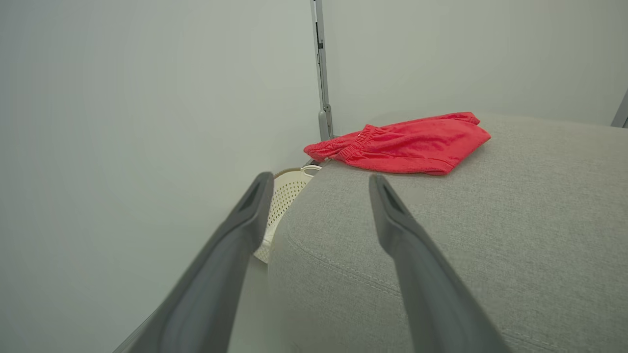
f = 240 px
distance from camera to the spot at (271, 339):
0.458 m
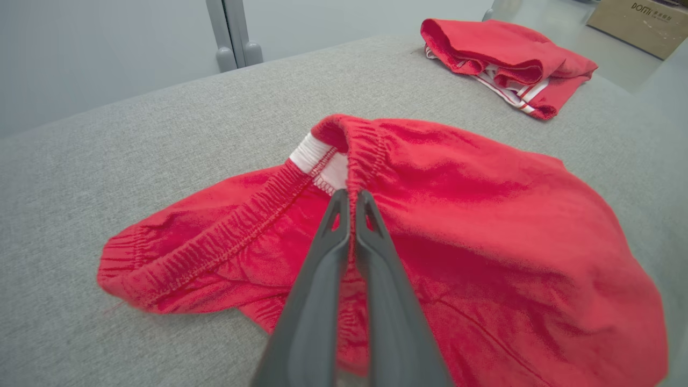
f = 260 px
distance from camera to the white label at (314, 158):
0.149 m
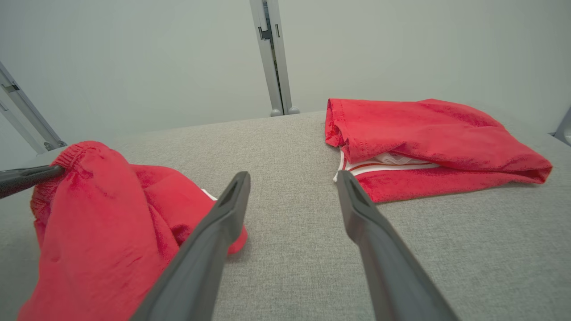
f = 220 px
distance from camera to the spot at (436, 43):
0.646 m
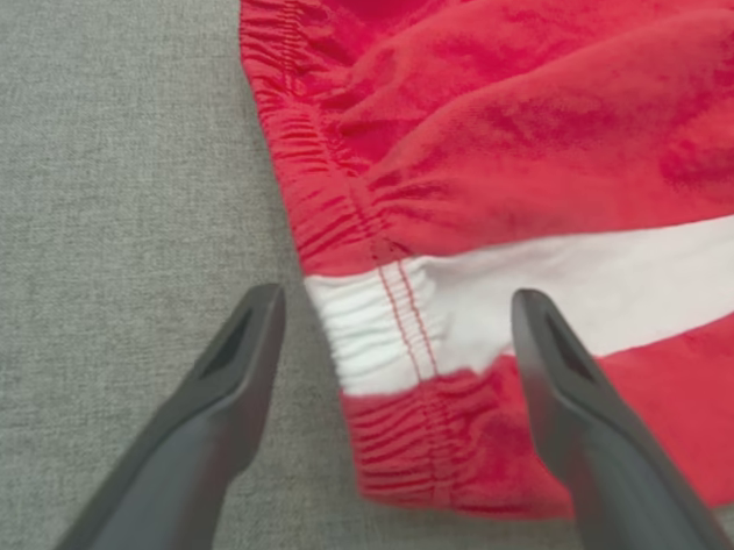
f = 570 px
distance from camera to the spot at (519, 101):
0.129 m
